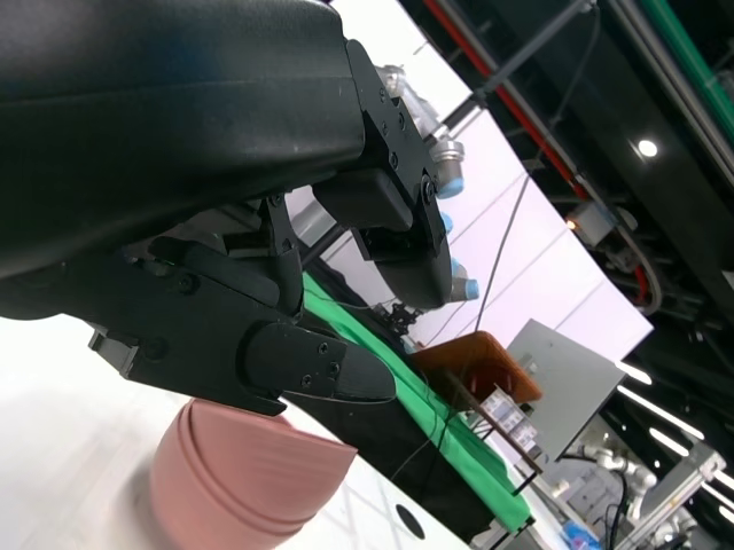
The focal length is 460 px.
- need distance the spot at (592, 206) to the spot at (515, 446)
[meters]
= 4.24
- Tell me whether the spot at (375, 36) is closer to the camera than the spot at (328, 405). Yes or no?
= no
- What depth would a depth sensor at the camera report for the spot at (515, 446) (meters)?
= 1.01
